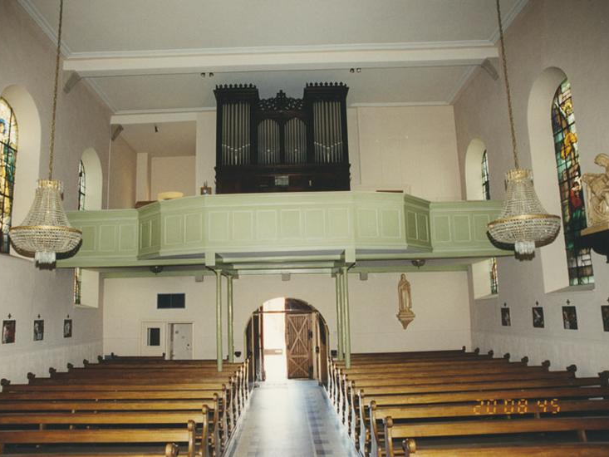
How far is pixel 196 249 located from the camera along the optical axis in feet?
32.6

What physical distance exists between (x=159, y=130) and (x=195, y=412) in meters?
11.8

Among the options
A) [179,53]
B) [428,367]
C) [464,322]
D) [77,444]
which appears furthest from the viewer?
[464,322]

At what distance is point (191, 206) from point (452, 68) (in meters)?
7.86

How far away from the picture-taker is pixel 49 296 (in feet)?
36.2

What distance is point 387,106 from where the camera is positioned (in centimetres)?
1557

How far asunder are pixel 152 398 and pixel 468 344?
400 inches

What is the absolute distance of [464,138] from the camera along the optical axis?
14651 millimetres

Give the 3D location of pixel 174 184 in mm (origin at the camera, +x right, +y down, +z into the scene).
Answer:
(-4611, -1551, 18151)

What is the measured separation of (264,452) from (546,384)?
14.1 ft

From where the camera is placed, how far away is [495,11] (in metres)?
11.0

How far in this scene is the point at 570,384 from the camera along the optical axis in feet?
24.9

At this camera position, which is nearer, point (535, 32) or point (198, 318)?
point (535, 32)

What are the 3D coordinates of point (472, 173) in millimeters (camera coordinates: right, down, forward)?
(4750, -1565, 14615)

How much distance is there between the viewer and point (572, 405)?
19.6 feet

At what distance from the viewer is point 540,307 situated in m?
10.5

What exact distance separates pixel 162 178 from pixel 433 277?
998cm

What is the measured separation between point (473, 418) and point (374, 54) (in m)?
8.37

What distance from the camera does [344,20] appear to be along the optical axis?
36.5 ft

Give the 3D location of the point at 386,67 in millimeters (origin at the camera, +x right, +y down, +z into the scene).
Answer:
(2080, -4070, 13026)

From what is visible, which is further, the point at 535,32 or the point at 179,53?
the point at 179,53

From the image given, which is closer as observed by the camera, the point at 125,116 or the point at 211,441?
the point at 211,441

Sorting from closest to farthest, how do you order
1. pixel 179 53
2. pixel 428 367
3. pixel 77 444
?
1. pixel 77 444
2. pixel 428 367
3. pixel 179 53
